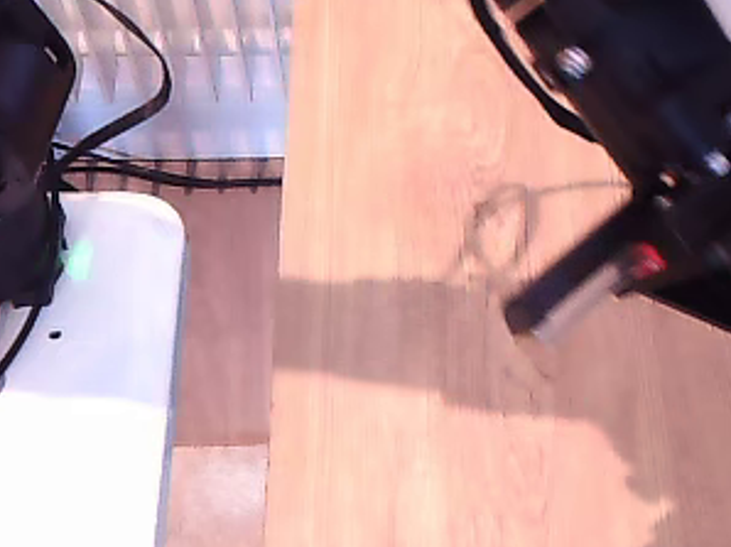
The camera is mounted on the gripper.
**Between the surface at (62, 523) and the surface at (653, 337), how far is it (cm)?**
27.6 centimeters

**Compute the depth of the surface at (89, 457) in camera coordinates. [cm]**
48.6 centimeters

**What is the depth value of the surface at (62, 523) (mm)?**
469 millimeters

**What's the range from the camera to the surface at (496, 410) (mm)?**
493 millimeters

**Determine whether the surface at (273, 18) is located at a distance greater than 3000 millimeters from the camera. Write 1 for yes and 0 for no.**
0

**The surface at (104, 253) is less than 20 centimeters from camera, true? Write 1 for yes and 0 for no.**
0

